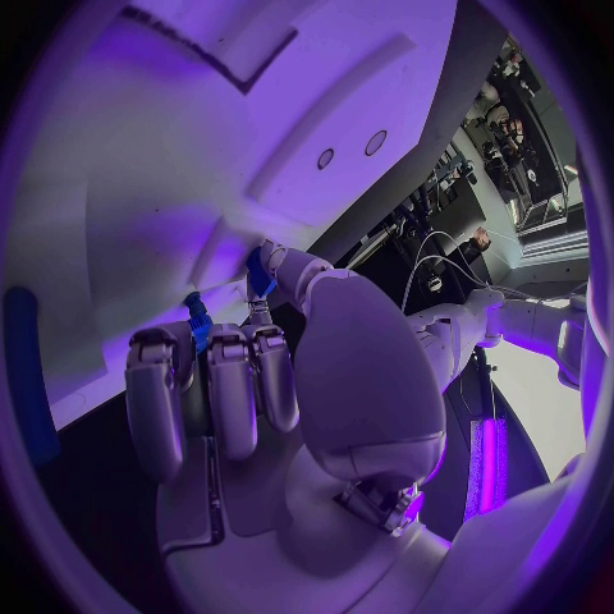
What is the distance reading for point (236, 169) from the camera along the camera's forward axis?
67mm

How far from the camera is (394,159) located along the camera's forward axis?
0.144 metres

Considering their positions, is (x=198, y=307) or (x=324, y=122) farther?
(x=198, y=307)

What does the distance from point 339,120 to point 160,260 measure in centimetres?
11.0

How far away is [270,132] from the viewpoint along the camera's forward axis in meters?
0.061

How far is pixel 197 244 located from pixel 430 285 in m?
2.512

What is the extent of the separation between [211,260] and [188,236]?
2.5 cm

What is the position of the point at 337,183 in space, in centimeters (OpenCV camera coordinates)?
(2.8, -7.9, 12.5)

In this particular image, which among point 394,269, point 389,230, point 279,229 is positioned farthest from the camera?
point 394,269

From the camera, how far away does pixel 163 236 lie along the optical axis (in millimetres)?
64

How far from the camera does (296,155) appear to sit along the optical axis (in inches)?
2.95

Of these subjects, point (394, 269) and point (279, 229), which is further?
point (394, 269)

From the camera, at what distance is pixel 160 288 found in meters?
0.088

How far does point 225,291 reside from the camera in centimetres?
16.5

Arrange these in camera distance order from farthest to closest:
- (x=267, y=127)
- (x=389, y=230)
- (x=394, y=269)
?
(x=394, y=269) → (x=389, y=230) → (x=267, y=127)

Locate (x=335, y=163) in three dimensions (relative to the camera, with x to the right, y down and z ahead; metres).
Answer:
(0.023, -0.076, 0.099)

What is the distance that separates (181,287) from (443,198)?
5.104ft

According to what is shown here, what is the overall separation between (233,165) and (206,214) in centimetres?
2.4

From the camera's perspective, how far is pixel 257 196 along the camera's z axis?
0.282 feet

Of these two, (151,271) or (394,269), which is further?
(394,269)

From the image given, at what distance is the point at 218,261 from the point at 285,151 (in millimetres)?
70

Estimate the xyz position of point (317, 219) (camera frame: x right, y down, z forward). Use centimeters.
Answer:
(1.6, -7.0, 16.4)

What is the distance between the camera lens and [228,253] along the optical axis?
111mm
